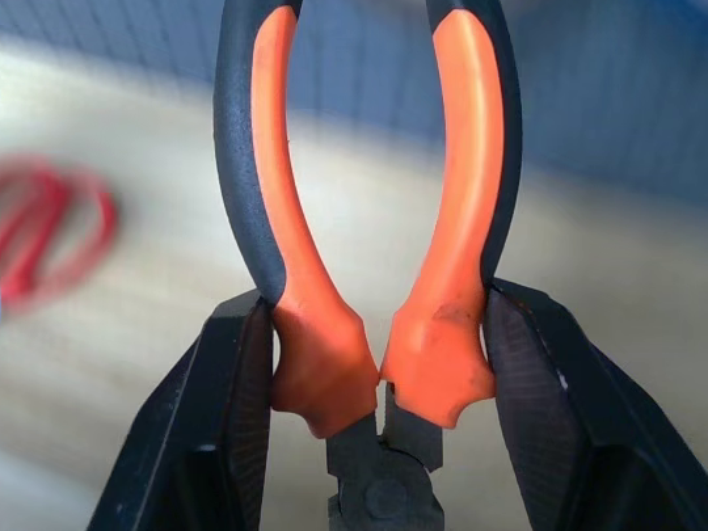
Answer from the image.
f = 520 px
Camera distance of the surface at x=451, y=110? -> The surface at x=451, y=110 is at a depth of 96 mm.
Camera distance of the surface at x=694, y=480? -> The surface at x=694, y=480 is at a depth of 63 mm.
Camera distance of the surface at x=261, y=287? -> The surface at x=261, y=287 is at a depth of 88 mm.
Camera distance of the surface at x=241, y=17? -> The surface at x=241, y=17 is at a depth of 88 mm.
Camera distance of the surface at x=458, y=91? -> The surface at x=458, y=91 is at a depth of 94 mm.
